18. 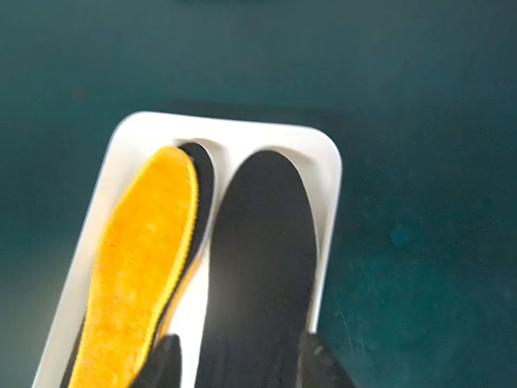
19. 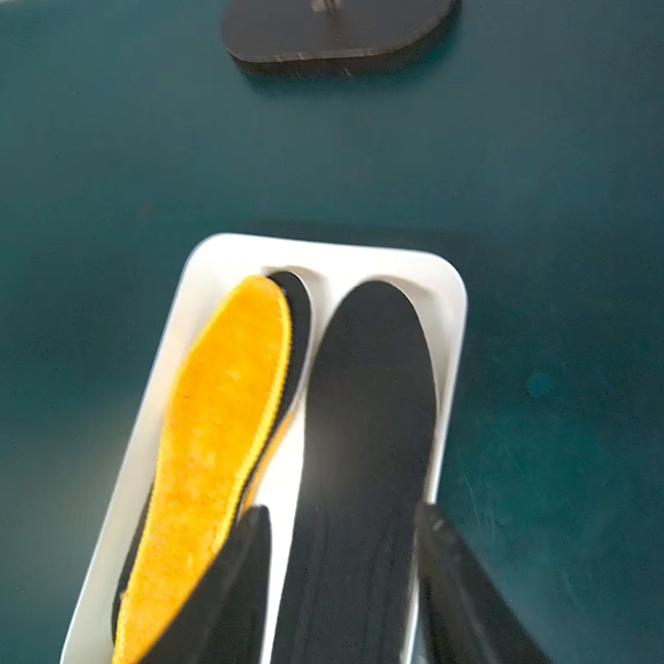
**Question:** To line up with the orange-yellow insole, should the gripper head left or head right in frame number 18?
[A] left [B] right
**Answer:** A

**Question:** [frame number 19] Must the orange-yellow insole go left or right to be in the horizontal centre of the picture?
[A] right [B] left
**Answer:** A

